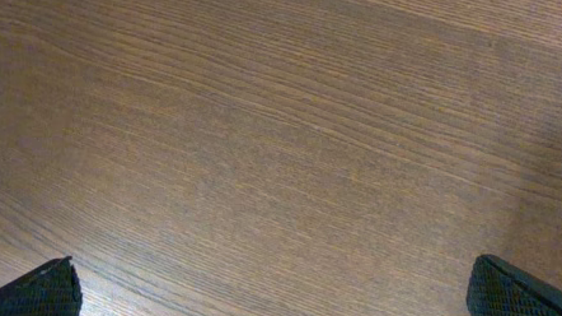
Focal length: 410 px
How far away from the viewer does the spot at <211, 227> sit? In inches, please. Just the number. 13
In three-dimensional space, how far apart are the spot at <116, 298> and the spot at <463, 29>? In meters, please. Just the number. 0.34
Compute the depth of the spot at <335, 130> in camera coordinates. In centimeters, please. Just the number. 31
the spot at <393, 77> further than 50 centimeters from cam no
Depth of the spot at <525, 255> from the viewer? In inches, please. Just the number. 11
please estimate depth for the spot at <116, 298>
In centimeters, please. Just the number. 34
